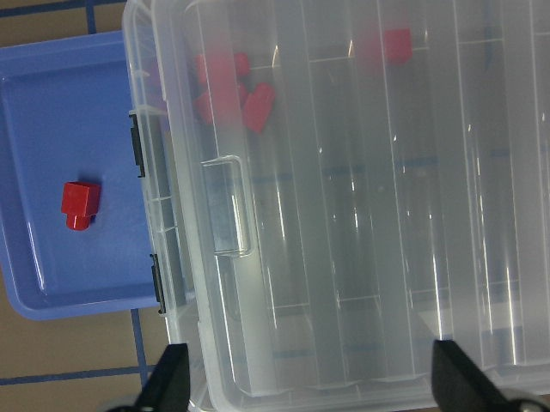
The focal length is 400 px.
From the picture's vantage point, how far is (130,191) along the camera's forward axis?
50.0cm

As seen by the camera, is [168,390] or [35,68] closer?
[168,390]

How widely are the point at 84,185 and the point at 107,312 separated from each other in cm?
15.8

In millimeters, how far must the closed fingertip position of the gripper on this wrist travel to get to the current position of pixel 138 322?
415

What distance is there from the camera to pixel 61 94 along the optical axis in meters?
0.486

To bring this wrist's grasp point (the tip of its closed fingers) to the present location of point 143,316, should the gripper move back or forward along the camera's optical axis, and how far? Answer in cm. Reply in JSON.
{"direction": "forward", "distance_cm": 35.5}

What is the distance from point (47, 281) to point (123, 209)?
13.8 centimetres

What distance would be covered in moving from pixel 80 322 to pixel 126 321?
60 mm

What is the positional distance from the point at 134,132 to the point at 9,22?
310 mm

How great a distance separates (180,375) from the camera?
0.134m

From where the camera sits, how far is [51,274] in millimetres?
511

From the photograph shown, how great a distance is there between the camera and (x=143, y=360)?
52.3cm

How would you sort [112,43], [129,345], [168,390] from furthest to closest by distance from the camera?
[129,345] > [112,43] > [168,390]

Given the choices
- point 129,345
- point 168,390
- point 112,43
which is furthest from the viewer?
point 129,345

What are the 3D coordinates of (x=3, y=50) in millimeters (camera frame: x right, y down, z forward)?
(-321, -185, 464)

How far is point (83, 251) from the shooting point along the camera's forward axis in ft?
1.667

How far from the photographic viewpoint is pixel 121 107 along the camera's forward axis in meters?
0.489

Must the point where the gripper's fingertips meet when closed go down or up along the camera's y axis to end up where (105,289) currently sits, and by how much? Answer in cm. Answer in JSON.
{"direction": "down", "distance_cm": 4.8}

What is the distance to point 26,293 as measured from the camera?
0.495 metres

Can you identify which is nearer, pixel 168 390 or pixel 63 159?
pixel 168 390

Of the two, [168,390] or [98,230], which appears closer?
[168,390]

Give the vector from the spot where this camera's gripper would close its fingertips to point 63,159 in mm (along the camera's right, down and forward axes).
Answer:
(-279, -118, 335)

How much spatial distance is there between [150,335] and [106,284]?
0.087m

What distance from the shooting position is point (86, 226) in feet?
1.612

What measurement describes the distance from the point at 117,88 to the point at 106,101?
20 millimetres

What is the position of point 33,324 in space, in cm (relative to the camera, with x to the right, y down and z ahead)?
(-31.6, 15.2, 51.7)

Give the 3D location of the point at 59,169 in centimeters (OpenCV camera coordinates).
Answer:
(-27.2, -4.8, 49.7)
